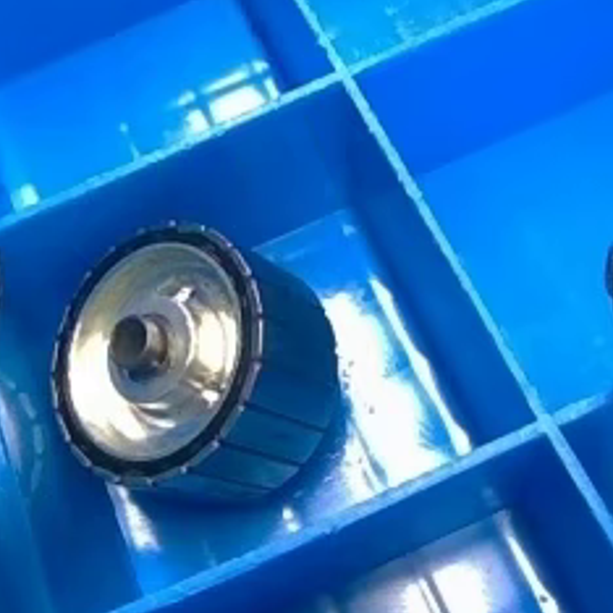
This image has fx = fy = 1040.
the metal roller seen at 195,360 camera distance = 13.0 centimeters
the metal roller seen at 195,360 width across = 3.8 centimeters
